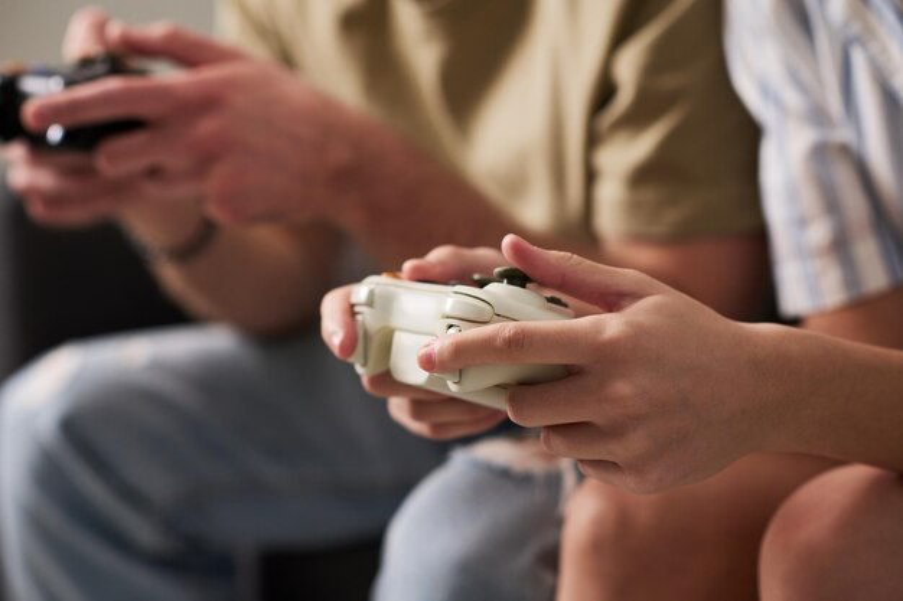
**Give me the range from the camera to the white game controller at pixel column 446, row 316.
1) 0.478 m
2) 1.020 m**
2

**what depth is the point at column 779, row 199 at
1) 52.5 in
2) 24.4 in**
1

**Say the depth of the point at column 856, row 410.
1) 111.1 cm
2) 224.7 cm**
1

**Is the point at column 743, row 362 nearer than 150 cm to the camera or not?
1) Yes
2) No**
1

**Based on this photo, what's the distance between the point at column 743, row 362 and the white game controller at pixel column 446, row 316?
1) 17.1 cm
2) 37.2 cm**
1

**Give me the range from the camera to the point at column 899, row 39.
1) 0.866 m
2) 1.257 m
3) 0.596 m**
2

